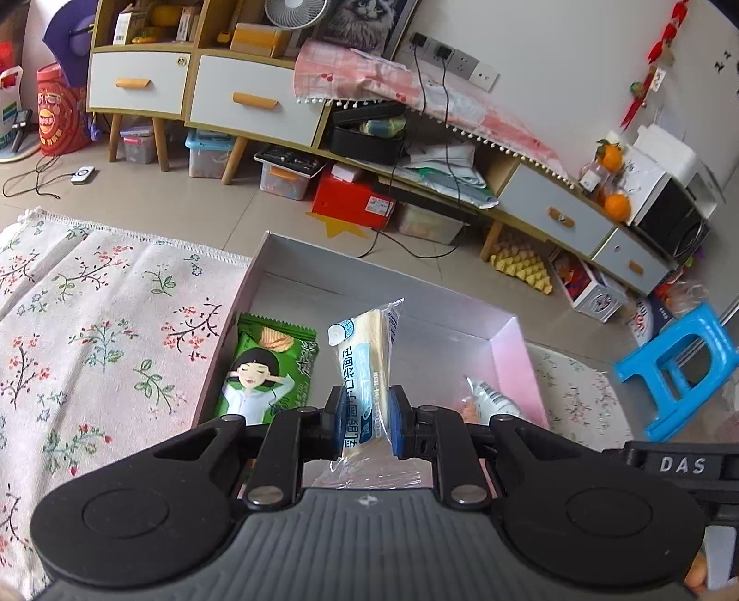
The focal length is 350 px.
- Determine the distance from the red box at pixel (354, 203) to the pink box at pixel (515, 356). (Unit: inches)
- ~29.7 inches
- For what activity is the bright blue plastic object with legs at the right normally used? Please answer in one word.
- Sitting
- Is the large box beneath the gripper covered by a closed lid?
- No, the large box is open at the top.
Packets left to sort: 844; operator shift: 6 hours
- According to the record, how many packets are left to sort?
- There are 844 packets left to sort.
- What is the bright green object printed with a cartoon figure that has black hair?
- It is a snack packet.
